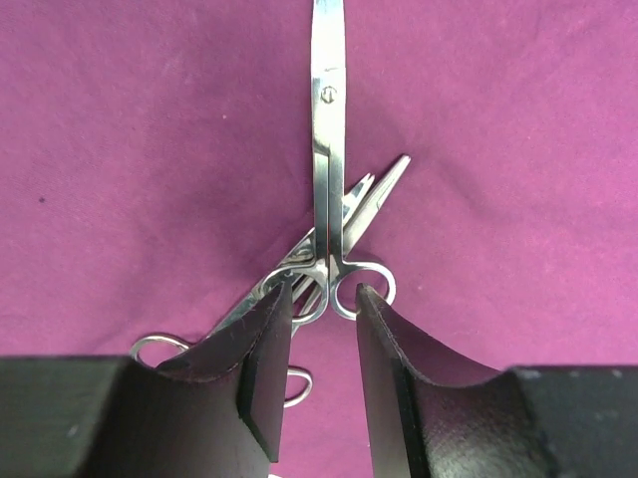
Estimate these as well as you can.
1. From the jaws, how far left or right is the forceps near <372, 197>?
1.7 centimeters right
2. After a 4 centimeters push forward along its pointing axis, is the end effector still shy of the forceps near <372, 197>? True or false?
false
